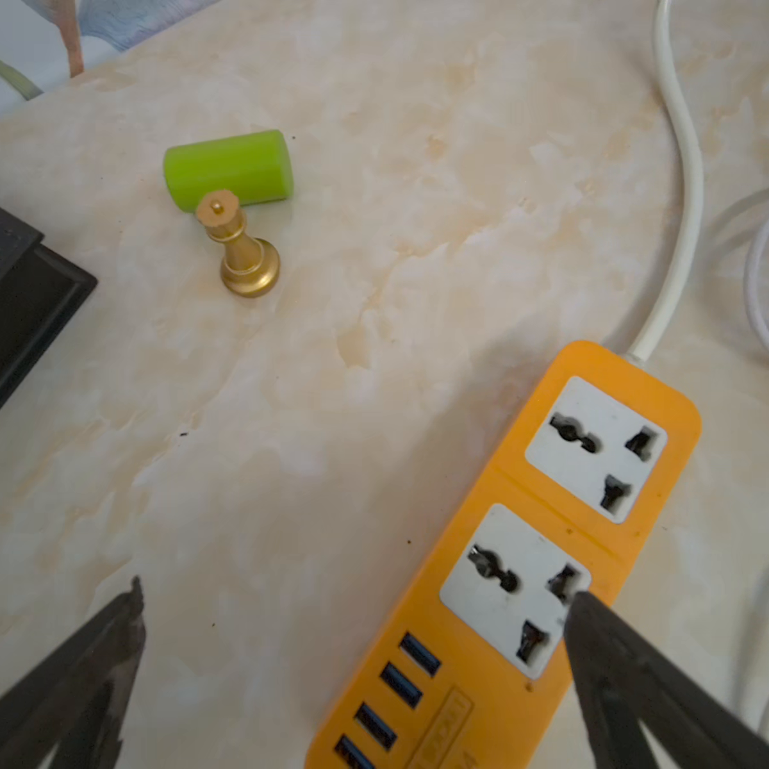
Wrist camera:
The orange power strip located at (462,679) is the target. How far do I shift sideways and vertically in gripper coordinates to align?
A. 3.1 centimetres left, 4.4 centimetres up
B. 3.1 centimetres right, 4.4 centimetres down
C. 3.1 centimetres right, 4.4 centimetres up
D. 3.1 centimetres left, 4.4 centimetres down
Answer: B
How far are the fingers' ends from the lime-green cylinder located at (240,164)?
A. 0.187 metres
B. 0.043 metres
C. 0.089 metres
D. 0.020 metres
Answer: A
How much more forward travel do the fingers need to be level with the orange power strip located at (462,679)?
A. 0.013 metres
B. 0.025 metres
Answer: A
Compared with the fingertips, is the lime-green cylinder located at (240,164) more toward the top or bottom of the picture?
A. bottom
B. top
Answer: B
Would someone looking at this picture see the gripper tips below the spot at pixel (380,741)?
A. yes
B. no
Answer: B
